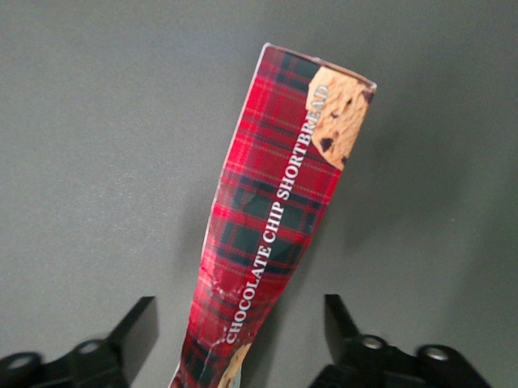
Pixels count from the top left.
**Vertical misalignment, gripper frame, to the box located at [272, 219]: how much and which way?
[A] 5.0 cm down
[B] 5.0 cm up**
[B] 5.0 cm up

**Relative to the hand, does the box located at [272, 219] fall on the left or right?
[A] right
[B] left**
[A] right

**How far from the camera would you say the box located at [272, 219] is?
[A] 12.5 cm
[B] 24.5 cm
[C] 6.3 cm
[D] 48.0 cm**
[A] 12.5 cm

